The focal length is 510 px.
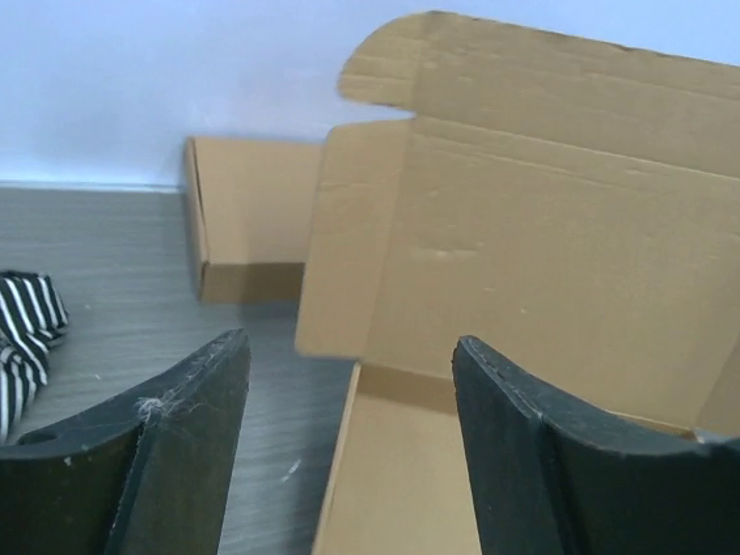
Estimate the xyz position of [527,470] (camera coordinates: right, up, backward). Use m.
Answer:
(0.026, -0.032, -0.086)

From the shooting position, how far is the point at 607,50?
29.1 cm

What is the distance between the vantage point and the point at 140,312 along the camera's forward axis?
0.458 meters

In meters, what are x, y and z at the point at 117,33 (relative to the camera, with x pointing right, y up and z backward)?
(-0.229, 0.221, -0.454)

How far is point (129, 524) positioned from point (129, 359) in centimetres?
39.6

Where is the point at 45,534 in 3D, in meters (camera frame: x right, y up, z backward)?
(-0.037, -0.029, -0.056)

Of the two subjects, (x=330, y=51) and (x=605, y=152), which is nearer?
(x=605, y=152)

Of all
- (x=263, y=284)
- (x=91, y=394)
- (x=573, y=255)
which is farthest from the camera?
(x=263, y=284)

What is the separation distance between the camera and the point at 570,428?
79 mm

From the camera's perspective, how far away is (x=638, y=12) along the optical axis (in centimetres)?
60.1

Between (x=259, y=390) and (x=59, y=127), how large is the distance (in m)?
0.336

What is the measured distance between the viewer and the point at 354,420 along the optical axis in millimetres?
426

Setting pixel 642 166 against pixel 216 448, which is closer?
pixel 216 448

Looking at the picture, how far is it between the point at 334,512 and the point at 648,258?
11.24 inches

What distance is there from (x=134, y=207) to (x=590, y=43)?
1.481 ft

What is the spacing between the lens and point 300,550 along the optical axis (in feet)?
1.225

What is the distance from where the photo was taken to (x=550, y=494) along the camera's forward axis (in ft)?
0.250

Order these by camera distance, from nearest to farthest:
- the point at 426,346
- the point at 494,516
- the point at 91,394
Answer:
1. the point at 494,516
2. the point at 426,346
3. the point at 91,394

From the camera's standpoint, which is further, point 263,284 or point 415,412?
point 263,284

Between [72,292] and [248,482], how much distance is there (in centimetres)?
23.3

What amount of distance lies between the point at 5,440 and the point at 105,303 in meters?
0.138

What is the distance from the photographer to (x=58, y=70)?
1.517 feet

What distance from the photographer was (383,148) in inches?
12.01
